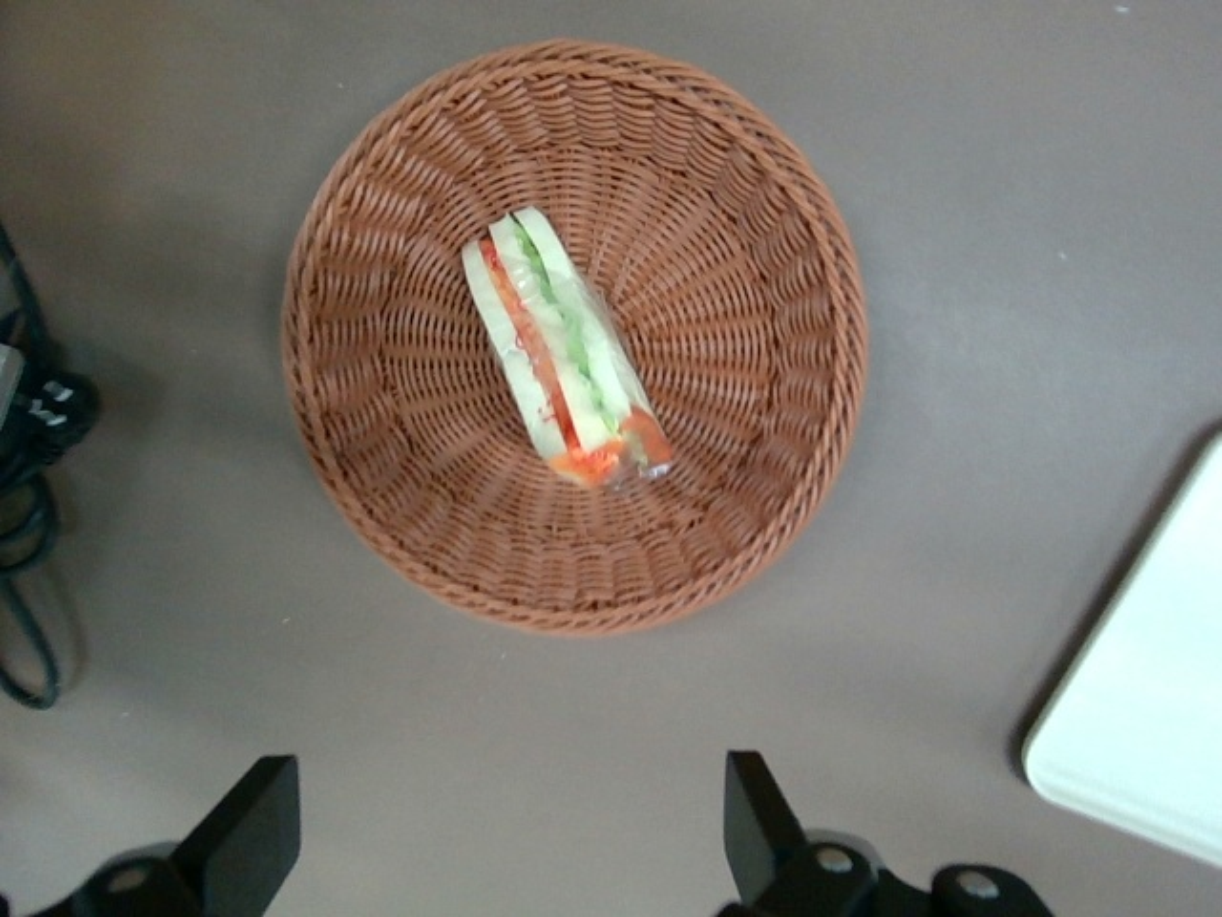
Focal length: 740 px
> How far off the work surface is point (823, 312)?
~4.7 centimeters
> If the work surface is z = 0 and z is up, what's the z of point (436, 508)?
~2.4 centimeters
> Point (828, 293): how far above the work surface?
~5.6 centimeters
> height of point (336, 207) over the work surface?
~5.5 centimeters
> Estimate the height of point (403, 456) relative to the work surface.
~1.7 centimeters
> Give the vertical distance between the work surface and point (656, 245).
~1.6 centimeters
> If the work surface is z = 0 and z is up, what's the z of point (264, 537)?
~0.0 centimeters
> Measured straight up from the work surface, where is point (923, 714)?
~0.0 centimeters
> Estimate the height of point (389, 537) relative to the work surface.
~5.4 centimeters
